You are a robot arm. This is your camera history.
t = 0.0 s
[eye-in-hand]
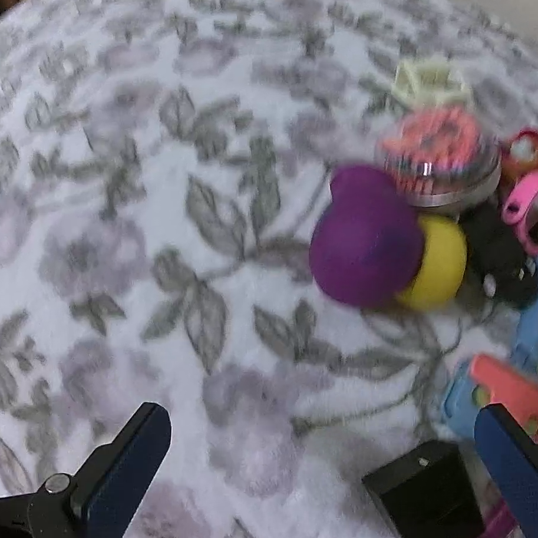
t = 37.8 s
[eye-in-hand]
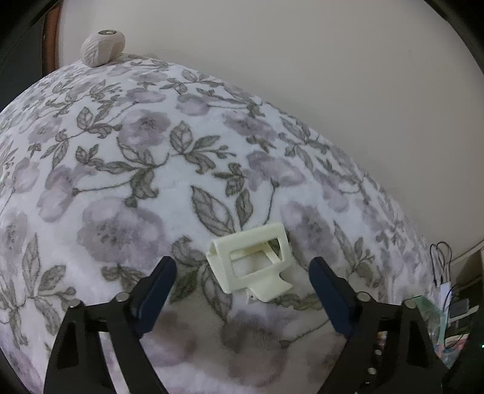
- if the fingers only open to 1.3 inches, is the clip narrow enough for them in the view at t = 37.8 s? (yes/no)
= no
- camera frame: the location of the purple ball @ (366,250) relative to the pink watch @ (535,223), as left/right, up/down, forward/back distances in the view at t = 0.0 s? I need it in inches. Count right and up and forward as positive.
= (-5.0, -1.3, -2.8)
